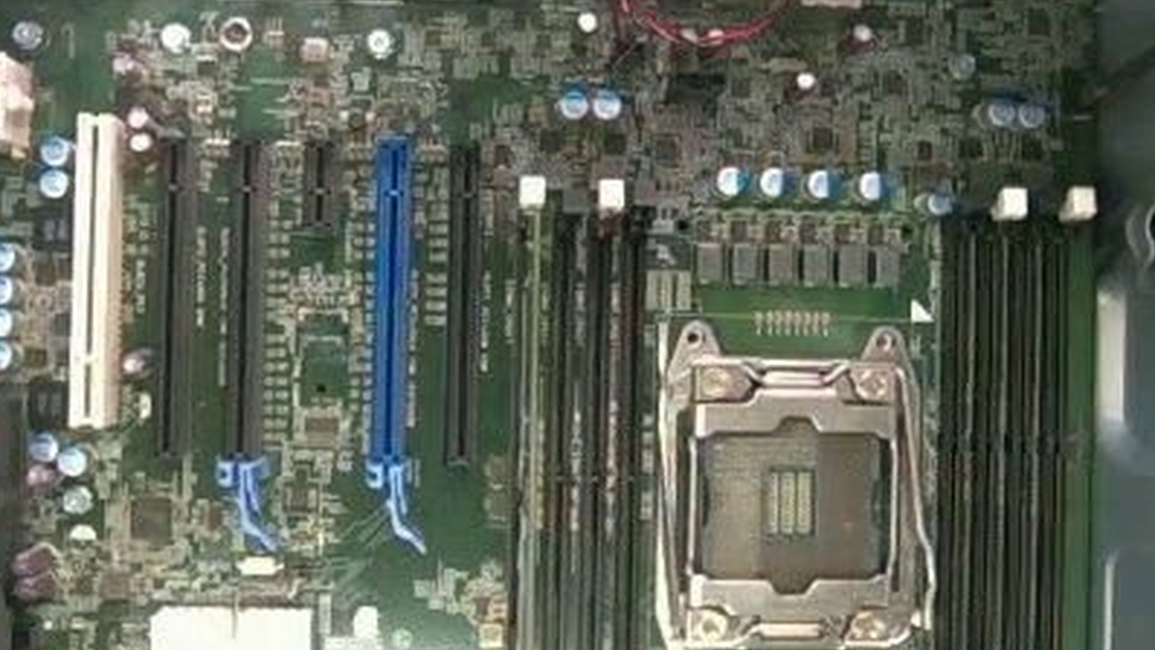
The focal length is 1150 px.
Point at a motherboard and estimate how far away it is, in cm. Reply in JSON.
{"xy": [468, 346], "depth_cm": 32.8}
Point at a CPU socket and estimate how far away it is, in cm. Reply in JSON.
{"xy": [790, 457], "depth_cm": 33.0}
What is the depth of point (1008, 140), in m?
0.338
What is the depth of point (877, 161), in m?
0.336
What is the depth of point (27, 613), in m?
0.323
